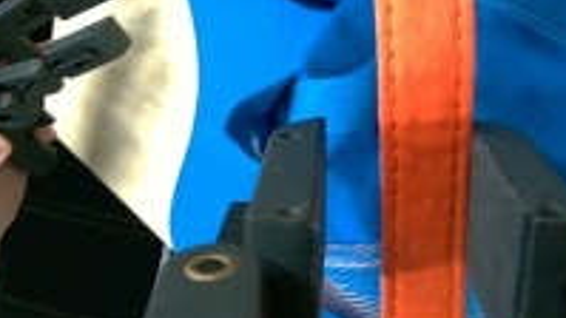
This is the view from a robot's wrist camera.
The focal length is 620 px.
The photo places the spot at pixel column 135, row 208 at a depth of 39 centimeters.
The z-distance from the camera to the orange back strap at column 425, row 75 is 9 centimeters.
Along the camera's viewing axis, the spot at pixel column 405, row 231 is 10 centimeters out.
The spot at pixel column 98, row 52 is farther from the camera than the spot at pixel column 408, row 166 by 24 centimeters.
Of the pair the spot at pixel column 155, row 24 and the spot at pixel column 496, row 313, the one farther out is the spot at pixel column 155, row 24.
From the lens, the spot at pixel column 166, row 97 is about 36 centimeters away.
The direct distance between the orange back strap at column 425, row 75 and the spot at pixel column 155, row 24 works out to 30 centimeters.
